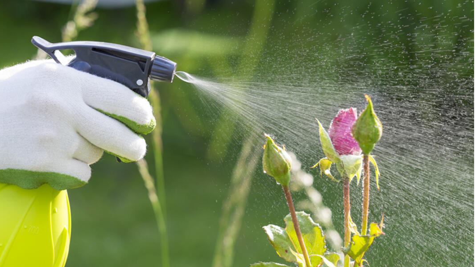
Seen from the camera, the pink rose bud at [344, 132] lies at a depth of 612 mm.
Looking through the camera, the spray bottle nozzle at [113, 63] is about 727 mm away.
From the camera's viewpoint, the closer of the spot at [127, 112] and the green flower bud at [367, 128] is the green flower bud at [367, 128].
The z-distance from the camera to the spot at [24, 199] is 715 mm.
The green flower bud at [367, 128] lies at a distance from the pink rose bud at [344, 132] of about 29 mm.
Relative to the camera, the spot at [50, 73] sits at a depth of 697 mm.
